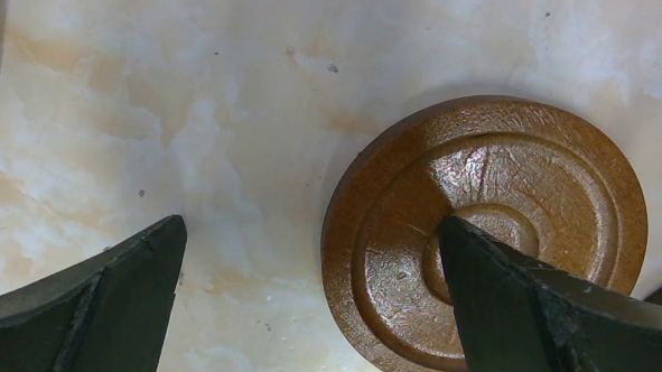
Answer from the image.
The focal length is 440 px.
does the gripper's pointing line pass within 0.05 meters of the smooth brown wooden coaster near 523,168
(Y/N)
N
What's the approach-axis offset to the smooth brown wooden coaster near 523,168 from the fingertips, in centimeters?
0.9
